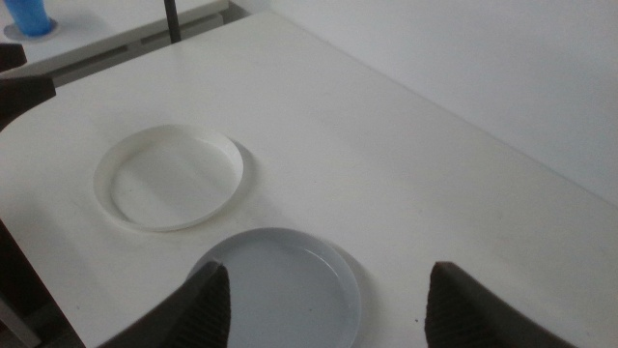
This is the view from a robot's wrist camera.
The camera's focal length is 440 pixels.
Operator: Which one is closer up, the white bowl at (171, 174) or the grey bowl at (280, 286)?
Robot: grey bowl
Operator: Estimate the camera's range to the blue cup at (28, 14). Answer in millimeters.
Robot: 785
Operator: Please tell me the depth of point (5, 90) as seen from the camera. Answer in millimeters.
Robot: 388
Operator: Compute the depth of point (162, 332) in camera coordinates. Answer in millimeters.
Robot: 78
